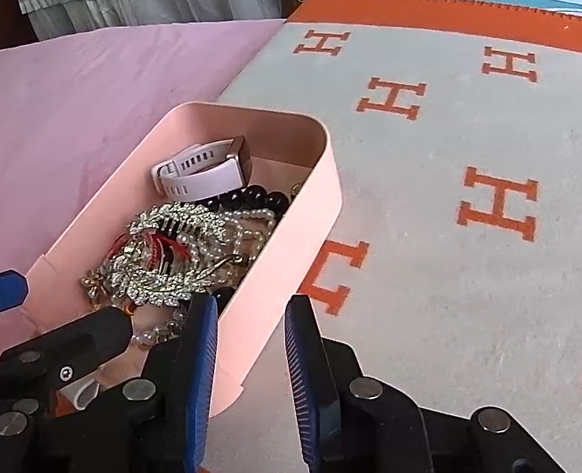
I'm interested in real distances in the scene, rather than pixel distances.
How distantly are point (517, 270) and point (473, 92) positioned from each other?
15.0 centimetres

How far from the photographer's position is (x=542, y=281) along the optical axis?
0.186m

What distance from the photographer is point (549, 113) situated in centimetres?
24.8

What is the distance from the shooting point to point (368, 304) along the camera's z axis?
0.679 feet

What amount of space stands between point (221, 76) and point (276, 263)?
514mm

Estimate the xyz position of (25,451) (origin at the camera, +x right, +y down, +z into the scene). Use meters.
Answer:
(-0.044, 0.039, 0.055)

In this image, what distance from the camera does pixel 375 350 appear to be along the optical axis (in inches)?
7.54

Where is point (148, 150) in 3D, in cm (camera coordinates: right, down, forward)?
(-9.5, -5.7, 26.7)

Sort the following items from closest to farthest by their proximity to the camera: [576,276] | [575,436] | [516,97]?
[575,436] < [576,276] < [516,97]

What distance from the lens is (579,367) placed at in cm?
15.6

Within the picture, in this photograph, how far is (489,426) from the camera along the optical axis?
0.069 meters

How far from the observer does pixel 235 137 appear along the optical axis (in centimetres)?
27.3

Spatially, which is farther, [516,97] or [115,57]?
[115,57]

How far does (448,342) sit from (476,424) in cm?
12.0

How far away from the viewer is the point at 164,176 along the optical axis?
248 millimetres

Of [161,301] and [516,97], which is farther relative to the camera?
[516,97]

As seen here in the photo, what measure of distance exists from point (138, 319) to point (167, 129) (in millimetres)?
131

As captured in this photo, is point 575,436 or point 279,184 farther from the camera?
point 279,184

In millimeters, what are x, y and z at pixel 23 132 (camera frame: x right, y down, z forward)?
(-550, -210, 728)

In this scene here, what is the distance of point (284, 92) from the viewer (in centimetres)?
33.3

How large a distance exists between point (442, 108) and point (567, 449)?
230 mm

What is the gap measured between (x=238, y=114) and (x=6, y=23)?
3.288 metres

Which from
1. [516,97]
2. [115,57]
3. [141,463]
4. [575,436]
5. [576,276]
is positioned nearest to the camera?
[141,463]
